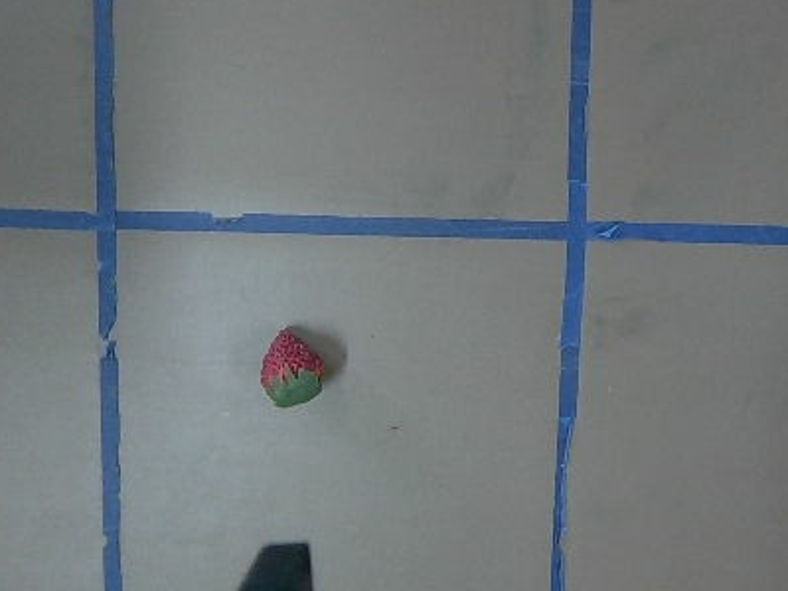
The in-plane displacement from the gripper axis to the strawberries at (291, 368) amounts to 12.7cm to the left and 4.2cm down.
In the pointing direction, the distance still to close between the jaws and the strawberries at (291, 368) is 29.1cm.
